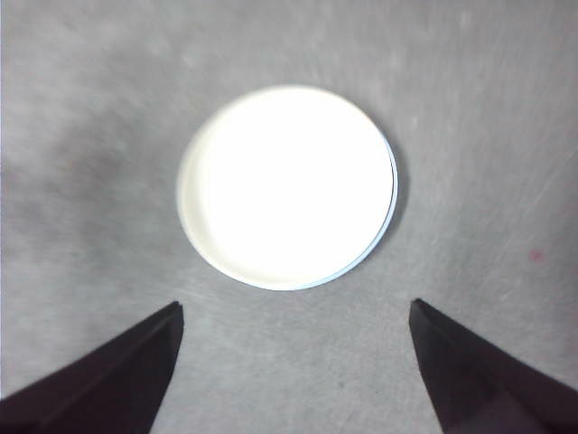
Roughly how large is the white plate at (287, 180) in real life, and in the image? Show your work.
Real size ≈ 20.7 cm
Edge pixels: (211, 263), (362, 112)
Apparent size = √((362 − 211)² + (263 − 112)²) = 214 px
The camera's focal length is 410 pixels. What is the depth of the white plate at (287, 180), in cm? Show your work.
Distance = focal length × real size / apparent size = 410 × 20.7 / 214 = 39.7 cm
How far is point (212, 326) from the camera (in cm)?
38.3
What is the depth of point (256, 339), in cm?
36.9
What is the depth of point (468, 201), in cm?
37.0
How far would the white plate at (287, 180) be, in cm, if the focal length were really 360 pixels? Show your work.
Distance = focal length × real size / apparent size = 360 × 20.7 / 214 = 34.8 cm
